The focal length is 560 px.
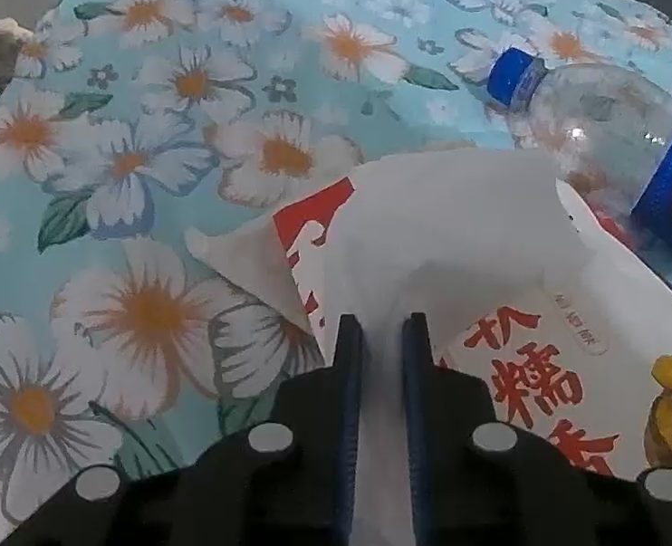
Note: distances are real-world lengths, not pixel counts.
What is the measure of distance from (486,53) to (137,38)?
0.703ft

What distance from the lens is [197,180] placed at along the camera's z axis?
0.745 feet

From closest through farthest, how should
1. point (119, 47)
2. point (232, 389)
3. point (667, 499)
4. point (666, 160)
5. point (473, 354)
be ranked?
1. point (667, 499)
2. point (473, 354)
3. point (232, 389)
4. point (666, 160)
5. point (119, 47)

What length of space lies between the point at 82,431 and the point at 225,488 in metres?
0.11

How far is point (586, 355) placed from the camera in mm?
146

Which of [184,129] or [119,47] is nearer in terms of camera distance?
[184,129]

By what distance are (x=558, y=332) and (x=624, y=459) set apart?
0.04 meters

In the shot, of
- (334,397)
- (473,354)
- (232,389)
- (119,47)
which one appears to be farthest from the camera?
(119,47)

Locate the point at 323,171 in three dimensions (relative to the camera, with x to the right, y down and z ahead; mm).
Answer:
(-6, -44, 242)

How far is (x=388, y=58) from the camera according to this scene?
305 millimetres

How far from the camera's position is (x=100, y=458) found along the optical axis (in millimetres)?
156

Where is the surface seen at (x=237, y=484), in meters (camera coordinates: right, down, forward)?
(-0.014, 0.029, 0.072)

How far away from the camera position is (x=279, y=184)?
0.23m

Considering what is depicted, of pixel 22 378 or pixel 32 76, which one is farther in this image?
pixel 32 76

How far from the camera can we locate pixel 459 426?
0.274 ft

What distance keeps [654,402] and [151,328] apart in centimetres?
16.0

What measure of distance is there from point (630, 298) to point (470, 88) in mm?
178

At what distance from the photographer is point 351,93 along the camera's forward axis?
27.8cm

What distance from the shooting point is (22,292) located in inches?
7.15

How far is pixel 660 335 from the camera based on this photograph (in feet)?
0.51

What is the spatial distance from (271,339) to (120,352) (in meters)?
0.05

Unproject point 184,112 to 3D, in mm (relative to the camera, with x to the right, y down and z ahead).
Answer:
(-73, -74, 252)

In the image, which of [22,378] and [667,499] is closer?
[667,499]
